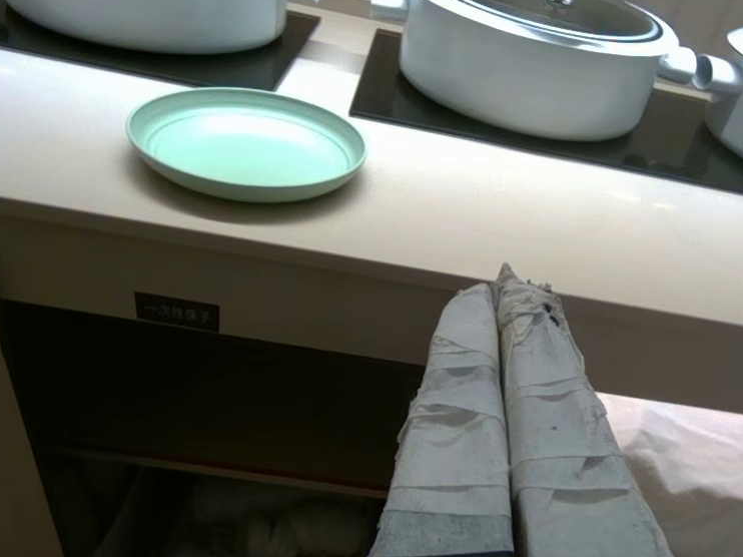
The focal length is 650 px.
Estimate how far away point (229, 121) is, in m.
0.63
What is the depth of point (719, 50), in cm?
107.3
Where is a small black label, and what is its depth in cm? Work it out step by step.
Position in the image: (177, 312)
Opposite edges: (135, 306), (220, 319)
Size in pixels = √((220 - 135)² + (319 - 306)²) = 86 px
Real size ≈ 7.0 cm
Depth = focal length × real size / size in pixels = 650 × 7.0 / 86 = 52.9 cm
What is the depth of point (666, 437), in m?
0.82
